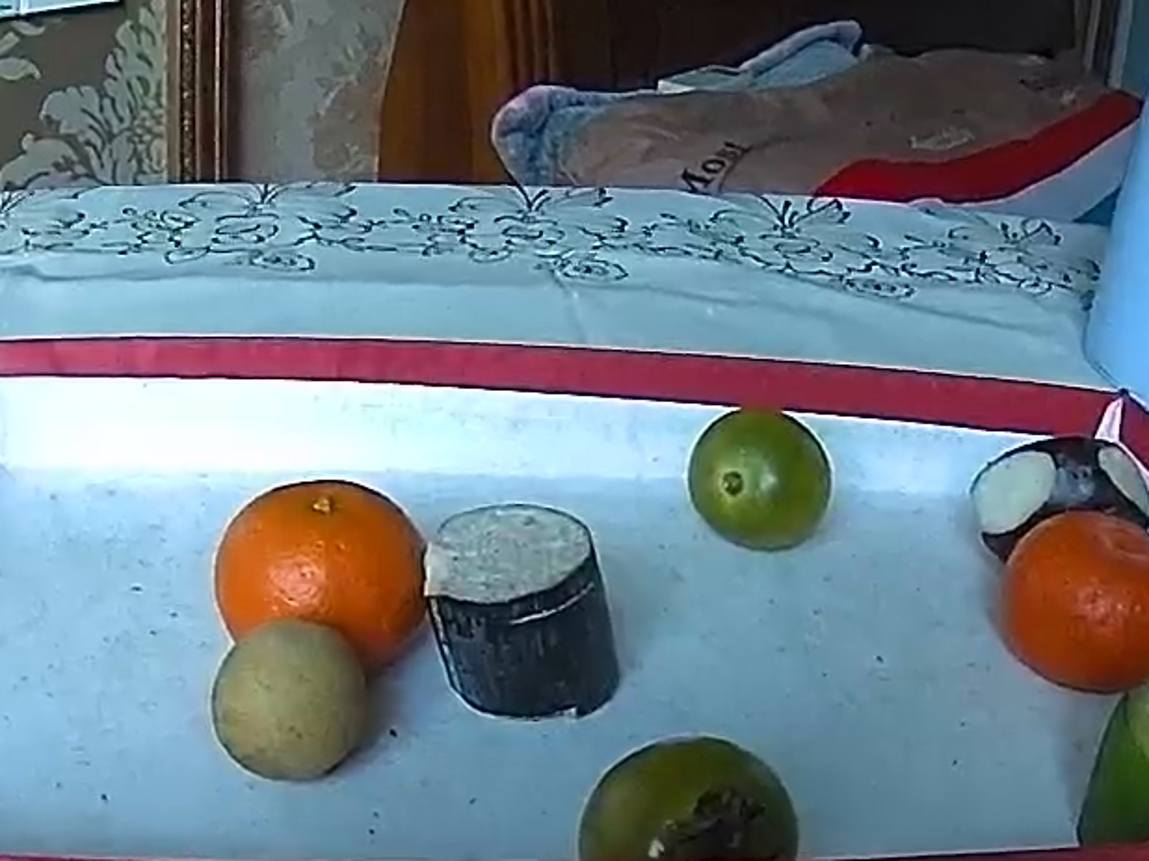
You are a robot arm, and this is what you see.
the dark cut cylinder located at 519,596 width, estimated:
3.3 centimetres.
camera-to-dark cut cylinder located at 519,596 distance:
25.5 centimetres.
